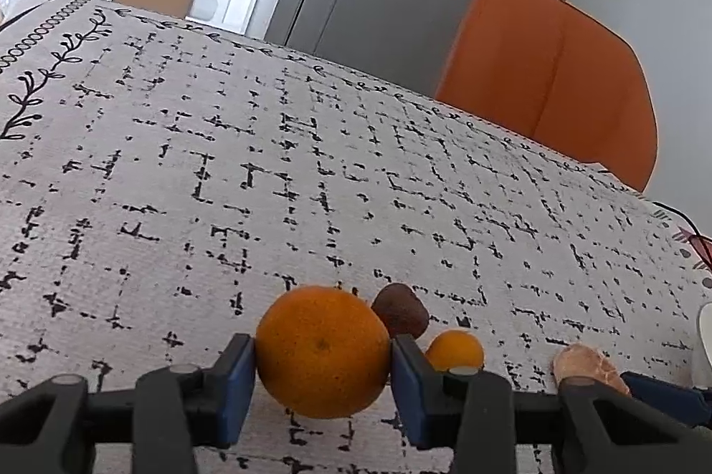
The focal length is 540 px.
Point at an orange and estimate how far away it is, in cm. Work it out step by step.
Position in the image: (320, 342)
Edges: (322, 286), (322, 418)
Size in the image = 418 - 286 = 132 px
True size ≈ 3.7 cm
Distance = focal length × true size / size in the image = 540 × 3.7 / 132 = 15.1 cm
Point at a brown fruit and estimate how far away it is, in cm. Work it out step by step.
Position in the image: (400, 310)
Edges: (384, 287), (418, 337)
Size in the image = √((418 - 384)² + (337 - 287)²) = 60 px
True size ≈ 2.5 cm
Distance = focal length × true size / size in the image = 540 × 2.5 / 60 = 22.5 cm
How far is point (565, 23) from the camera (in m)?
0.778
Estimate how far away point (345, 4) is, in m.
1.566
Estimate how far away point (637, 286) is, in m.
0.370
